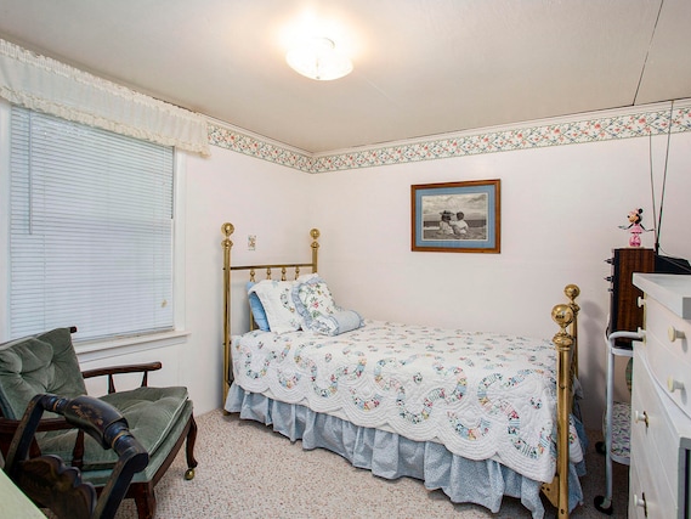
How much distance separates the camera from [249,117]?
3.02 metres

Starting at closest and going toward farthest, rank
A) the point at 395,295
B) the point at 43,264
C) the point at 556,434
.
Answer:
the point at 556,434 → the point at 43,264 → the point at 395,295

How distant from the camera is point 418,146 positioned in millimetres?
3533

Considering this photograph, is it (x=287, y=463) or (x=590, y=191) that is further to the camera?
(x=590, y=191)

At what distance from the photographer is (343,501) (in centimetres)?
202

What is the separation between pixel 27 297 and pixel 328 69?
207 cm

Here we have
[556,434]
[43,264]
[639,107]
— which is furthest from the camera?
[639,107]

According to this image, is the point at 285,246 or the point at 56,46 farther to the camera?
the point at 285,246

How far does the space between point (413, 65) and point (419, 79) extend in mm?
194

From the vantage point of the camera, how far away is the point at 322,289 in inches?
130

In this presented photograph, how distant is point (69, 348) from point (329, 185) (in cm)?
272

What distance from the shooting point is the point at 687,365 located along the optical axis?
80cm

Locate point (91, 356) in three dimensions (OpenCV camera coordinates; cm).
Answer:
(-157, 60, 235)

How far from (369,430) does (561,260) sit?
193 centimetres

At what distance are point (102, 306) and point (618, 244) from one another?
3.59m

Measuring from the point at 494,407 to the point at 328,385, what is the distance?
3.38 ft

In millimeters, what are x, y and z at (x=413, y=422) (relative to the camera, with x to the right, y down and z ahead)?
(385, 919, 2135)

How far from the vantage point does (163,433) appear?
180cm

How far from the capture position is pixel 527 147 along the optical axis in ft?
9.97

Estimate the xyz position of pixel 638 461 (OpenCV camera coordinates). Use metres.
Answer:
(1.00, 0.69, 1.29)

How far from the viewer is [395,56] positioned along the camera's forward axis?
2.03m

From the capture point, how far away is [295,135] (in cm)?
349

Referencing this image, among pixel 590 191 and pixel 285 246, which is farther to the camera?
pixel 285 246
